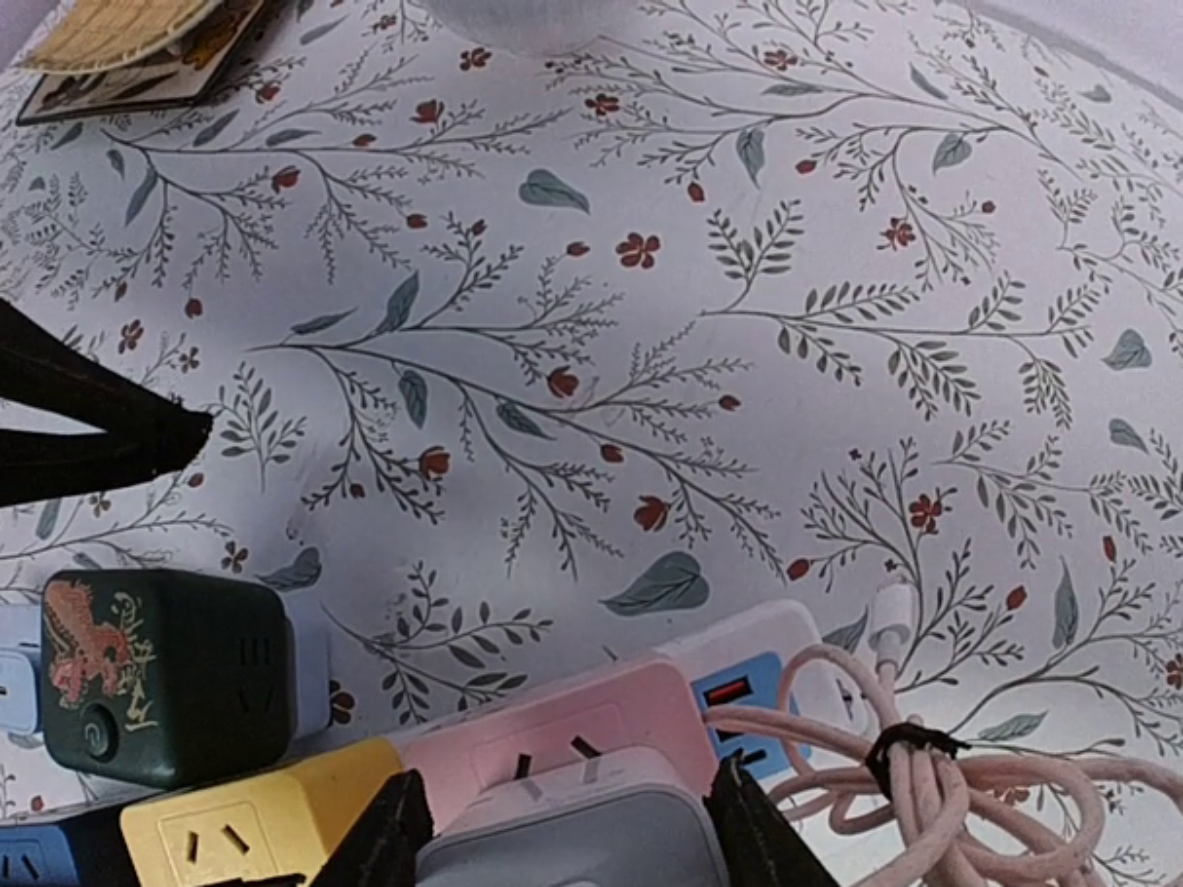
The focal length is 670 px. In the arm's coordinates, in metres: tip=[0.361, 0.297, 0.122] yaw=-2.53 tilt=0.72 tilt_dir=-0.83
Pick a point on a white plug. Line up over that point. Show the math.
White plug: at (570, 848)
Spot straight below the gripper: (571, 803)
Error right in the picture ~ 0.001 m
Error up in the picture ~ -0.003 m
Picture right, in the arm's axes = (cos(yaw), sin(yaw)) = (cos(-2.53), sin(-2.53)) = (-0.819, -0.574)
Picture up, in the arm's axes = (-sin(yaw), cos(yaw)) = (0.574, -0.819)
Move = error right * picture right + error up * picture up = 0.001 * (-0.819, -0.574) + (-0.003) * (0.574, -0.819) = (-0.003, 0.002) m
Goal = tip + move = (0.361, 0.297) + (-0.003, 0.002) = (0.358, 0.299) m
Length of the move = sqrt((-0.003)**2 + 0.002**2) = 0.004 m
Already lined up (within 0.02 m)? 0.004 < 0.02, so yes
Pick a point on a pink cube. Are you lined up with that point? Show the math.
Pink cube: at (579, 712)
Spot straight below the gripper: (571, 803)
Error right in the picture ~ -0.001 m
Error up in the picture ~ 0.012 m
Picture right, in the arm's axes = (cos(yaw), sin(yaw)) = (cos(-2.53), sin(-2.53)) = (-0.819, -0.574)
Picture up, in the arm's axes = (-sin(yaw), cos(yaw)) = (0.574, -0.819)
Move = error right * picture right + error up * picture up = -0.001 * (-0.819, -0.574) + 0.012 * (0.574, -0.819) = (0.008, -0.009) m
Goal = tip + move = (0.361, 0.297) + (0.008, -0.009) = (0.369, 0.288) m
Length of the move = sqrt(0.008**2 + (-0.009)**2) = 0.012 m
Lined up (within 0.02 m)? 0.012 < 0.02, so yes
